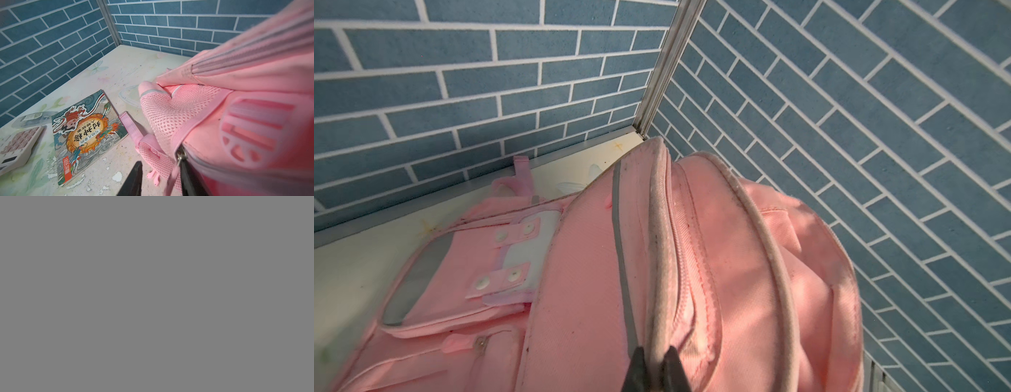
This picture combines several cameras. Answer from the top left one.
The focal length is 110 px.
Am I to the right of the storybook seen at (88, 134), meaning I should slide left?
yep

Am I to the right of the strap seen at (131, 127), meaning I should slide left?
yep

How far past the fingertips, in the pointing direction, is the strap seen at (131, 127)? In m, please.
0.181 m

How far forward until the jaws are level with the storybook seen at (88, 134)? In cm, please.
18.2 cm

